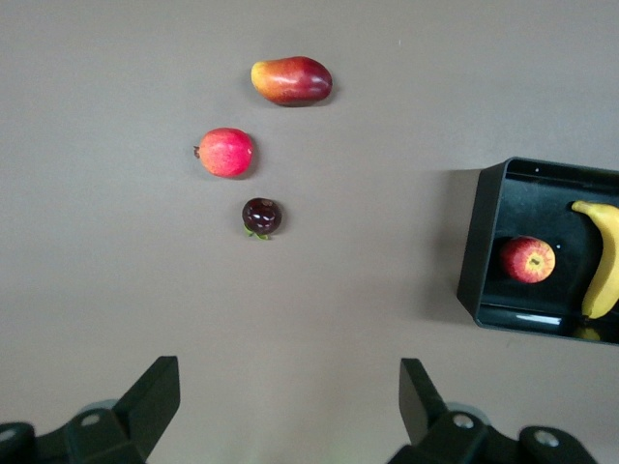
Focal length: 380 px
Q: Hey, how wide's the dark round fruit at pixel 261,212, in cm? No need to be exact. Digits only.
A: 6
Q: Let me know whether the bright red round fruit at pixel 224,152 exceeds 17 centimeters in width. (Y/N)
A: N
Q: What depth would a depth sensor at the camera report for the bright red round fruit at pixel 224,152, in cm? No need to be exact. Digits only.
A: 54
